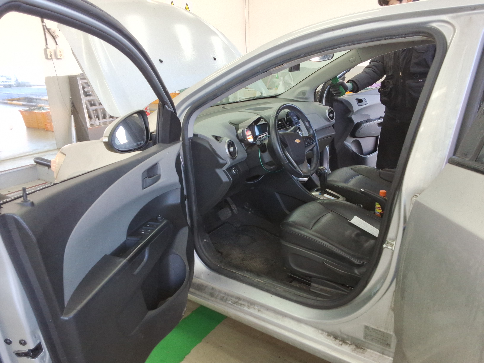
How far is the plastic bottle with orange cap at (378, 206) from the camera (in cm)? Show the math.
Edge pixels: (384, 190), (378, 216)
Physical size ≈ 14.7 cm
Size in pixels = √((384 − 378)² + (216 − 190)²) = 27 px
Focal length ≈ 390 px
Distance = focal length × physical size ÷ size in pixels = 390 × 14.7 ÷ 27 = 212.3 cm
